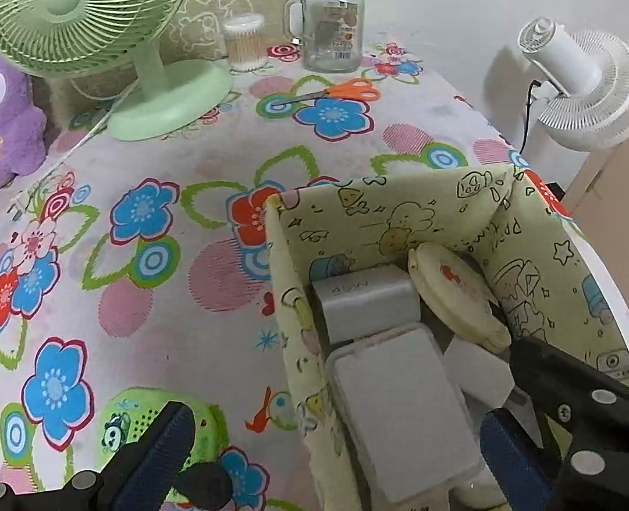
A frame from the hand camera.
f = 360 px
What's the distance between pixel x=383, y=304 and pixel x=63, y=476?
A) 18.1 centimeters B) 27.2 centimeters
B
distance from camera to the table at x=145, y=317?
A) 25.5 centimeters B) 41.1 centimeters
A
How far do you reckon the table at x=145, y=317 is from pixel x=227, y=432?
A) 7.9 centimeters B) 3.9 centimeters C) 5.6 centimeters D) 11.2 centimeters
D
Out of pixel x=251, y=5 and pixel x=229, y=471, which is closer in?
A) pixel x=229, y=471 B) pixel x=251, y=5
A
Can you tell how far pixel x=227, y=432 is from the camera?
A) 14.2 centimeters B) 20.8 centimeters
B
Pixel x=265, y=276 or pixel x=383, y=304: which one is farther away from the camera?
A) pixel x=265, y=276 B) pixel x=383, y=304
A
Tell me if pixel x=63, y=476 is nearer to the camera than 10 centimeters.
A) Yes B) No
B
